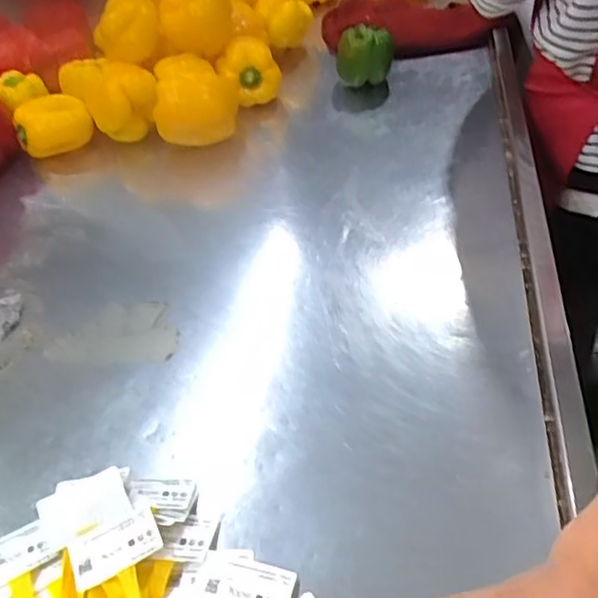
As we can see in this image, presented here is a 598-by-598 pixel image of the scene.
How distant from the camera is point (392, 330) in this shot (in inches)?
23.03

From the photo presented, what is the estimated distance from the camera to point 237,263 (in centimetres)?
67.1

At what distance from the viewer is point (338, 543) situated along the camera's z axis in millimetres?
439

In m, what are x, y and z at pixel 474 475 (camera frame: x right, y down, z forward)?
(0.130, 0.131, 0.471)

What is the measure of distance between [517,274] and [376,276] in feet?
0.95

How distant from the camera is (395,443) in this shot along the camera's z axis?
0.50 meters

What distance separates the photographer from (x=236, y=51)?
82.8cm

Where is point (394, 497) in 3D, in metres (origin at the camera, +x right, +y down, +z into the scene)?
(0.070, 0.145, 0.464)

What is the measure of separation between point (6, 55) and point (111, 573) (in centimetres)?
82.1

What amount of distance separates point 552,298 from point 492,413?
38.0 cm

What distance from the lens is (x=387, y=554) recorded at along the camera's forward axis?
431 mm

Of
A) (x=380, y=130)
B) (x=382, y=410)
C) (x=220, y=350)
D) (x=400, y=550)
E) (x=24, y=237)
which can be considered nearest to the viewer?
(x=400, y=550)

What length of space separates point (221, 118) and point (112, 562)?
0.55 m

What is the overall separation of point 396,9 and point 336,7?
9.8cm

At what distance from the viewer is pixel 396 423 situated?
516 millimetres

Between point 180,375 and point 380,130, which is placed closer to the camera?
point 180,375

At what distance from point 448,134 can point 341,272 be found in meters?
0.27

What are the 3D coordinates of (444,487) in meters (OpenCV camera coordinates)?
(0.107, 0.138, 0.467)

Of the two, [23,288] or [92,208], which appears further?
[92,208]

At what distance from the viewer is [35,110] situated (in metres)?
0.81

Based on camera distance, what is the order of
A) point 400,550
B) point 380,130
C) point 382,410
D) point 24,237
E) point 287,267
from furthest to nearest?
point 380,130, point 24,237, point 287,267, point 382,410, point 400,550

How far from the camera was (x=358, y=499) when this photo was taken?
0.47m

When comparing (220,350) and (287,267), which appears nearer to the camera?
(220,350)
